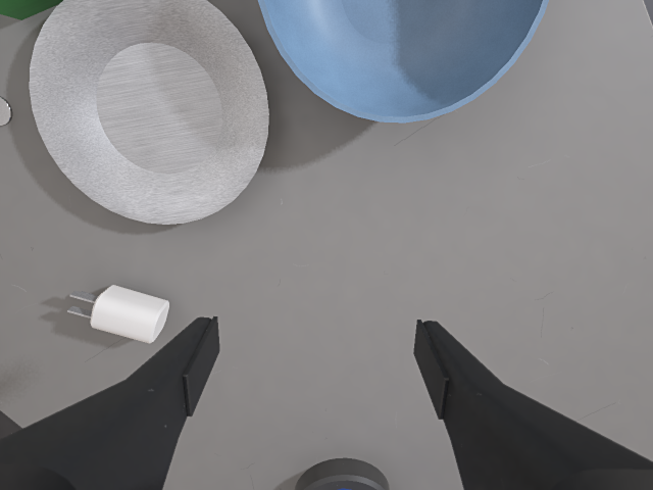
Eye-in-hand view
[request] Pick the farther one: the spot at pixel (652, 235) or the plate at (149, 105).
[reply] The farther one is the spot at pixel (652, 235).
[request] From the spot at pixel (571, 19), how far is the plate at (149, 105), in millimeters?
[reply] Roughly 266mm in a straight line.
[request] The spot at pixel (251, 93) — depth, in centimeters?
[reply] It's 23.6cm away.
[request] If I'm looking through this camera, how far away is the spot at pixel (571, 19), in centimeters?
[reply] I'd say 24.0cm.
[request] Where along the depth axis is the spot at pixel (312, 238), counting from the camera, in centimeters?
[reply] About 28.4cm from the camera.
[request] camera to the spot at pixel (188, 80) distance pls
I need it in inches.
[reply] I'd estimate 9.6in.
